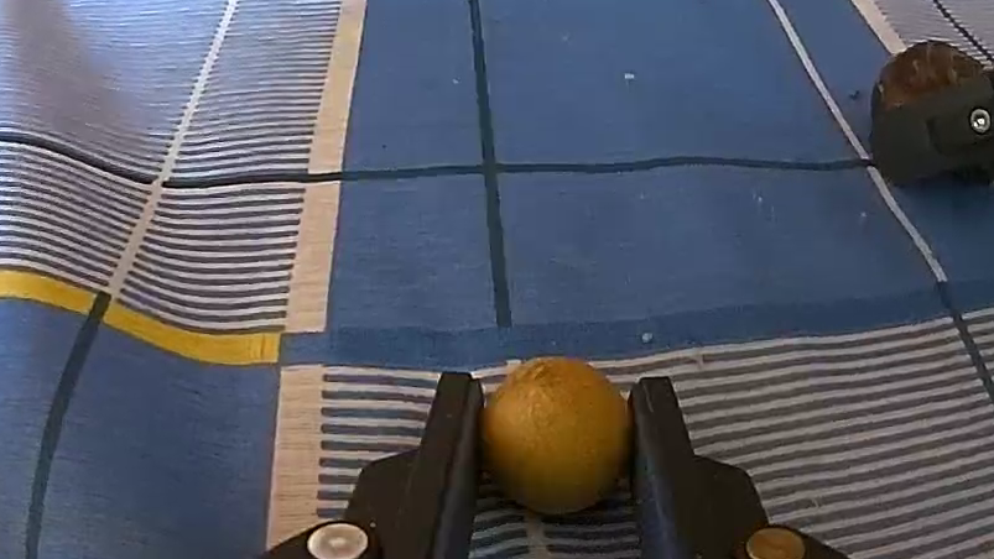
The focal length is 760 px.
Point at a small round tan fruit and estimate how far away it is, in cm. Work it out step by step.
Location: (552, 424)
Opposite edges: (503, 383), (610, 490)
Size in the image = √((610 − 503)² + (490 − 383)²) = 151 px
Physical size ≈ 2.2 cm
Distance = focal length × physical size ÷ size in the image = 760 × 2.2 ÷ 151 = 11.1 cm
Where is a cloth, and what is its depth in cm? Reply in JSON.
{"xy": [284, 124], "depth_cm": 18.0}
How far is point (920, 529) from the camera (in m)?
0.110
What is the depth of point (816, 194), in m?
0.172
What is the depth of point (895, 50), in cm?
22.6
